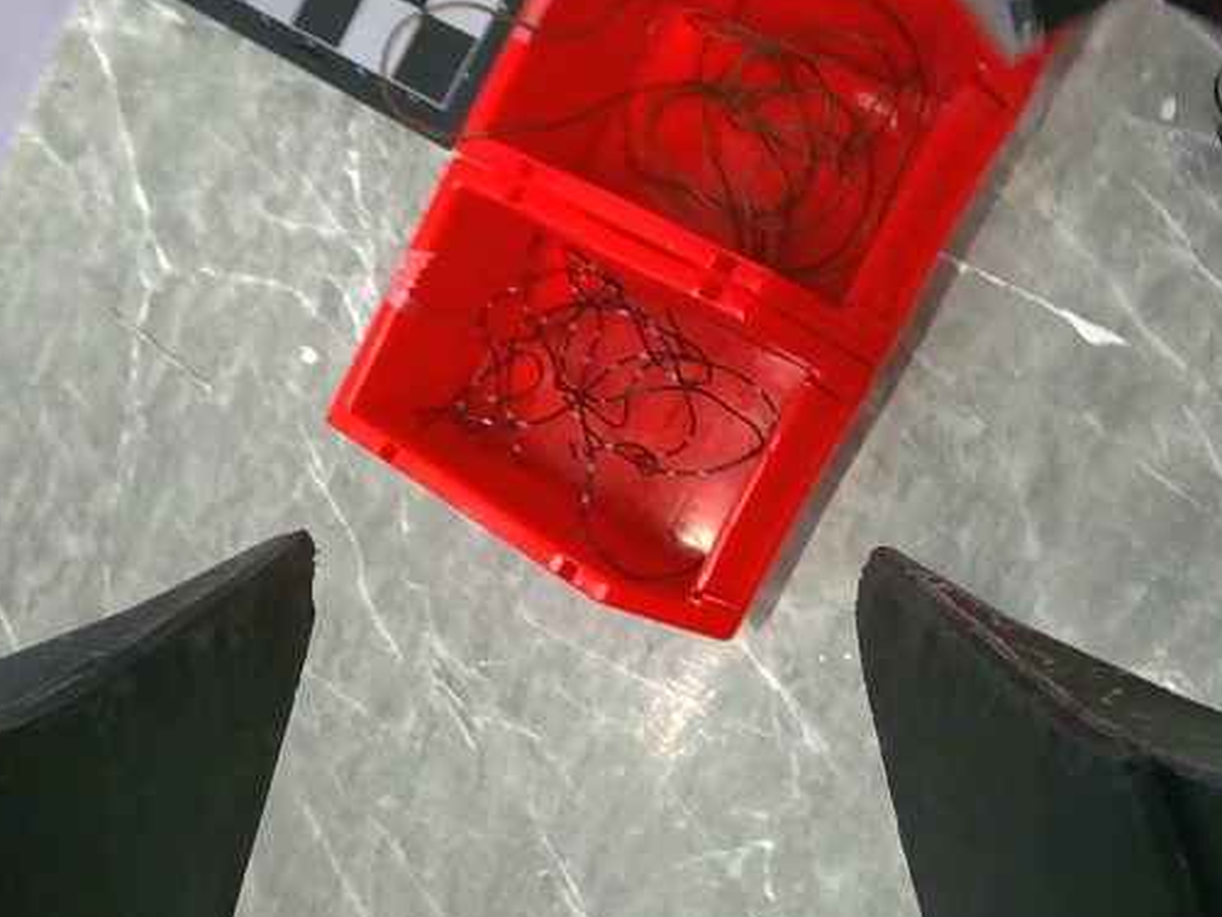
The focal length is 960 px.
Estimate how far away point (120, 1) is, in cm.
55.1
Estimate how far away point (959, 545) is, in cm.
37.3
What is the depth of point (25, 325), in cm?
56.3
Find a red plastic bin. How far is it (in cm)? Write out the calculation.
Position in the image: (676, 552)
Edge pixels: (391, 292), (796, 512)
Span in the image = √((796 − 391)² + (512 − 292)²) = 461 px
Actual span ≈ 18.0 cm
Distance from the camera = focal length × actual span / span in the image = 960 × 18.0 / 461 = 37.5 cm
